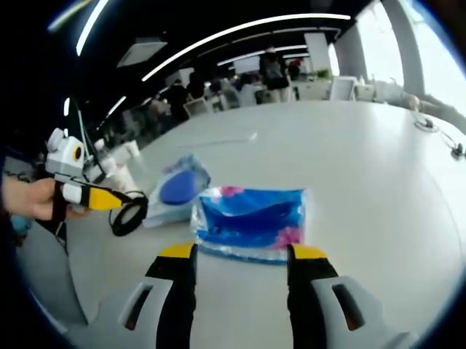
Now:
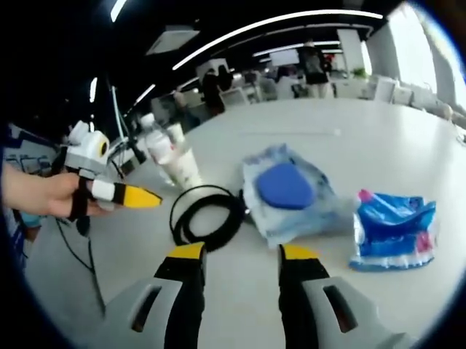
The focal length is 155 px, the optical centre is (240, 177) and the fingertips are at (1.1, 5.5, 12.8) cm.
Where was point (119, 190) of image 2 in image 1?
[85, 192]
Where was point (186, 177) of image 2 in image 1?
[123, 186]
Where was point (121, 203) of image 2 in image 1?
[87, 206]
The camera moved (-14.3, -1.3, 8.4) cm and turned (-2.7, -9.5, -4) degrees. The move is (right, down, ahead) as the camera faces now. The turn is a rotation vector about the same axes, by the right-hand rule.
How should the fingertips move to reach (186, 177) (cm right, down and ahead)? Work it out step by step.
Same point in image 1: (123, 186)
Lens distortion: too large to triangulate
Depth by eye ≈ 27.5 cm
Right of the camera ≈ -10.0 cm
Down from the camera ≈ -0.2 cm
From the fingertips = (right, down, depth) - fingertips = (-10.0, -0.2, 27.5) - (1.1, 5.5, 12.8) = (-11.1, -5.7, 14.7) cm
Between the fingers? no
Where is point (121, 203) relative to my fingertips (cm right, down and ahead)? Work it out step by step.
Same point in image 1: (87, 206)
Lens distortion: too large to triangulate
Depth by eye ≈ 14.7 cm
Right of the camera ≈ -14.7 cm
Down from the camera ≈ 3.2 cm
From the fingertips = (right, down, depth) - fingertips = (-14.7, 3.2, 14.7) - (1.1, 5.5, 12.8) = (-15.8, -2.3, 1.9) cm
Between the fingers? no
